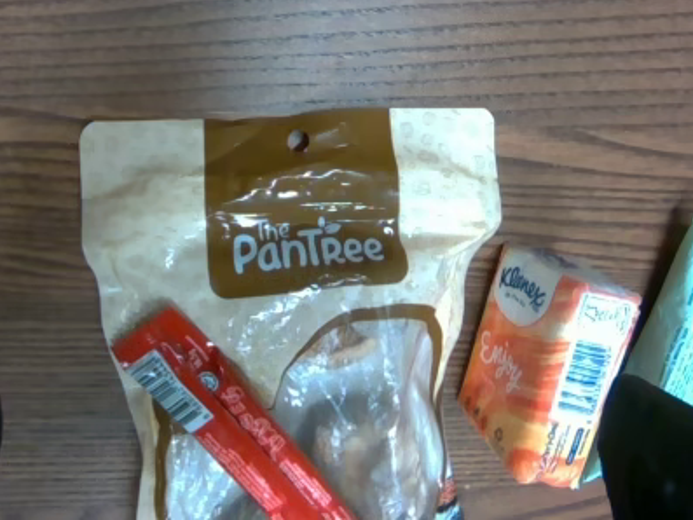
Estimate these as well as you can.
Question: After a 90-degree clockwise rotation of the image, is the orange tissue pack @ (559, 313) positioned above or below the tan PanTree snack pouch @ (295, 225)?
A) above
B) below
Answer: B

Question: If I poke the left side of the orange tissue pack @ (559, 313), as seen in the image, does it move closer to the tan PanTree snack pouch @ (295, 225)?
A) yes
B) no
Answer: B

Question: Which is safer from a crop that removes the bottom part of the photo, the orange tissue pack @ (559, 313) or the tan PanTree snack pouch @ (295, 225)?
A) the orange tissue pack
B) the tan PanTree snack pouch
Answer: B

